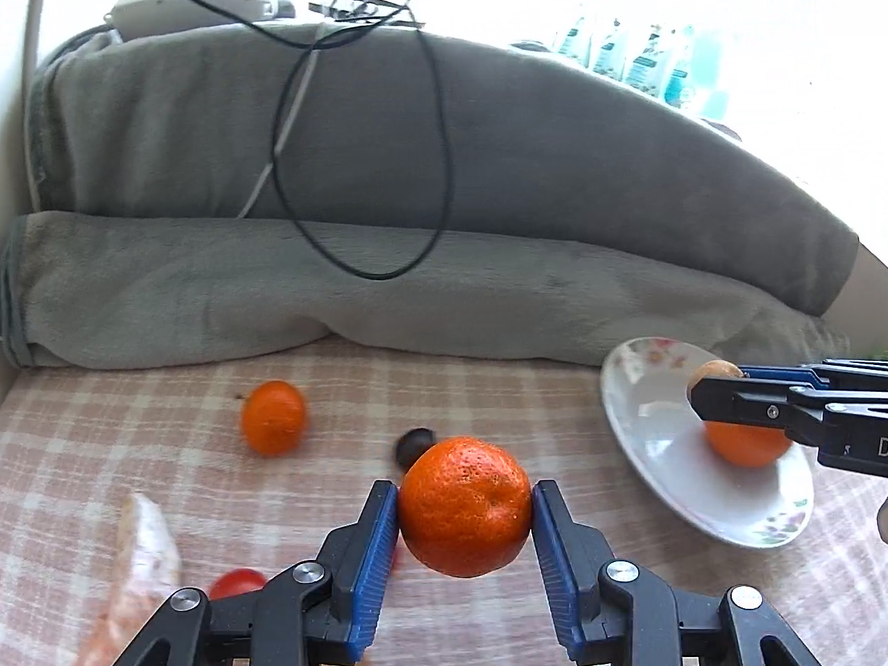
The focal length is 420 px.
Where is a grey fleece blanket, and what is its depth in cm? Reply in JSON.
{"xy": [257, 299], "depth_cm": 22.1}
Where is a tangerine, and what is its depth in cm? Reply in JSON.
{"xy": [464, 498], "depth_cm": 10.9}
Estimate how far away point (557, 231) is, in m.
0.288
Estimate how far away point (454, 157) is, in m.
0.239
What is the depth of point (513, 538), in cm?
10.9
